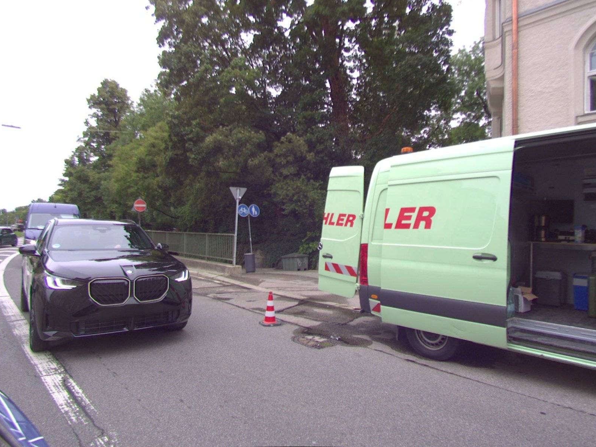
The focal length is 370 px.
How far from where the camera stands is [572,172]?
493cm

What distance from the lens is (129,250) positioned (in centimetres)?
644

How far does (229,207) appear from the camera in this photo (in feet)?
76.2

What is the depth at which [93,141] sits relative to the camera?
49.5m

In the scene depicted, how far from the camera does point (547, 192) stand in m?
5.11

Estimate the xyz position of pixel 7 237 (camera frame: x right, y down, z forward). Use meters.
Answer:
(-21.48, 1.03, 27.60)

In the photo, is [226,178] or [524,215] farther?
[226,178]

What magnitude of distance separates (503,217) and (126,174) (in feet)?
90.1

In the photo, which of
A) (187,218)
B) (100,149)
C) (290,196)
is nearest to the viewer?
(290,196)

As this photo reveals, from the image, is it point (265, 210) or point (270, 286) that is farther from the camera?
point (265, 210)

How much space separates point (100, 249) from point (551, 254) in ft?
23.3

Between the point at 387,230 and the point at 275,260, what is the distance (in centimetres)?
1548

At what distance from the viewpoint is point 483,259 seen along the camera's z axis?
396cm

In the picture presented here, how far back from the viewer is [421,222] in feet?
14.8

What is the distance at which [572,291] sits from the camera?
4893 mm

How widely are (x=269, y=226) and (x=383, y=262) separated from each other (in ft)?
53.8

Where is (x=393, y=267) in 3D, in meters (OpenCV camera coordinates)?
(1.21, 0.54, 4.70)

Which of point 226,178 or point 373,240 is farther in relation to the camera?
point 226,178

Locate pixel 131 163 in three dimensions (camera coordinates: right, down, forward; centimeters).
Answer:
(-1227, -428, 2744)

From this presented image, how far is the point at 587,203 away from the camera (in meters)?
4.82

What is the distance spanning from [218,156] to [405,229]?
13552 millimetres

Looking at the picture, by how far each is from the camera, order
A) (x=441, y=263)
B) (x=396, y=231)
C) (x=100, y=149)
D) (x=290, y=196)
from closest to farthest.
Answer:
(x=441, y=263)
(x=396, y=231)
(x=290, y=196)
(x=100, y=149)

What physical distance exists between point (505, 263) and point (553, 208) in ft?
6.33
